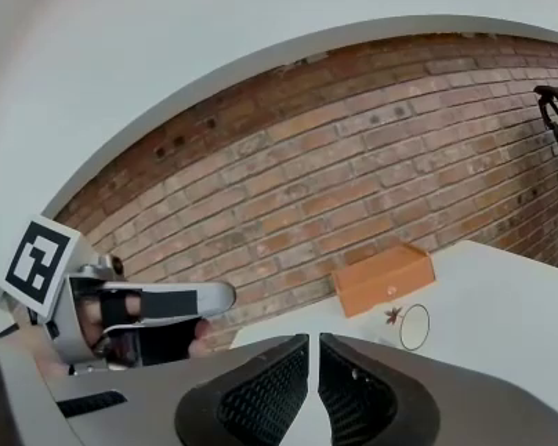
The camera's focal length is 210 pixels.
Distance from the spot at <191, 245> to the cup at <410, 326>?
Around 62.2 centimetres
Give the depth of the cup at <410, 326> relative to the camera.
Around 27.1 centimetres
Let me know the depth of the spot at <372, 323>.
Around 33.1 centimetres
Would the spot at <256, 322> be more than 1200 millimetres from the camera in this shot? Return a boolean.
False
